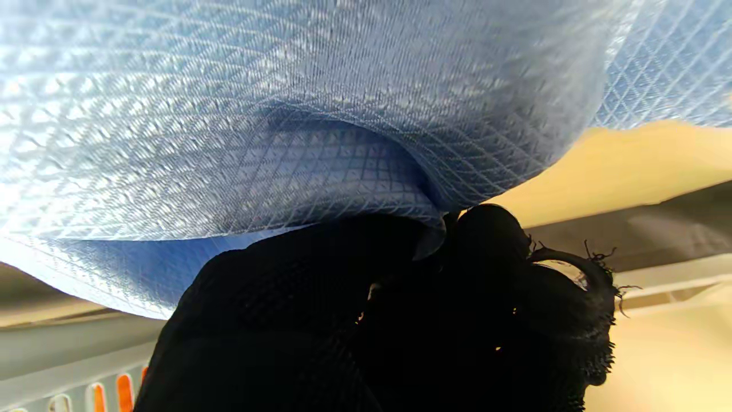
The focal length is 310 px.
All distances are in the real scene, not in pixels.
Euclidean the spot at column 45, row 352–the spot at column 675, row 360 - 0.642m
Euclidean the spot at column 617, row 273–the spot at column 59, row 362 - 0.595m
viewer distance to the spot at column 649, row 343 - 0.411m
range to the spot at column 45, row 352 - 0.164m
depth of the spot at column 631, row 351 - 0.412m
